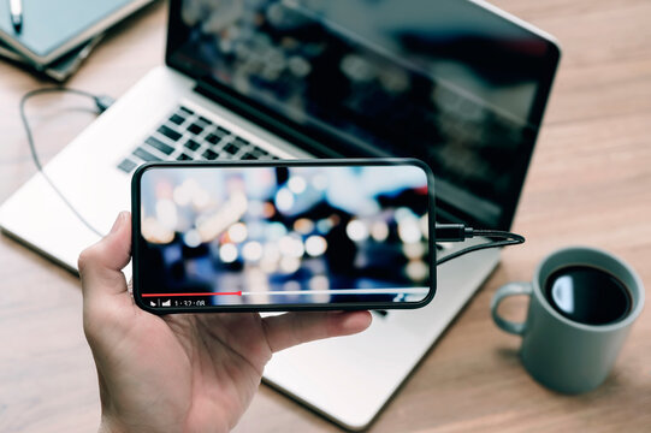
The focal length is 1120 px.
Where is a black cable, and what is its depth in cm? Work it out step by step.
Pixel: (101, 108)
Edges: (55, 87), (92, 231)
Size in the image = √((92 − 55)² + (231 − 87)²) = 149 px
True size ≈ 11.8 cm
Depth = focal length × true size / size in the image = 1120 × 11.8 / 149 = 88.7 cm
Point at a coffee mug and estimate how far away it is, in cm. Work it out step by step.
Pixel: (574, 316)
Edges: (540, 383), (607, 253)
Size in the image = √((607 − 540)² + (383 − 253)²) = 146 px
True size ≈ 9.6 cm
Depth = focal length × true size / size in the image = 1120 × 9.6 / 146 = 73.6 cm
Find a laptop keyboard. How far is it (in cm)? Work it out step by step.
Pixel: (191, 142)
Edges: (118, 164), (276, 155)
Size in the image = √((276 − 118)² + (164 − 155)²) = 158 px
True size ≈ 12.0 cm
Depth = focal length × true size / size in the image = 1120 × 12.0 / 158 = 85.1 cm
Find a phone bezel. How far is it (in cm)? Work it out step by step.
Pixel: (280, 307)
Edges: (131, 239), (432, 230)
Size in the image = √((432 − 131)² + (239 − 230)²) = 301 px
True size ≈ 17.8 cm
Depth = focal length × true size / size in the image = 1120 × 17.8 / 301 = 66.2 cm
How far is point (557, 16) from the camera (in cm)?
98.9
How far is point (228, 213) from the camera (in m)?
0.68
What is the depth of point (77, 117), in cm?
89.1
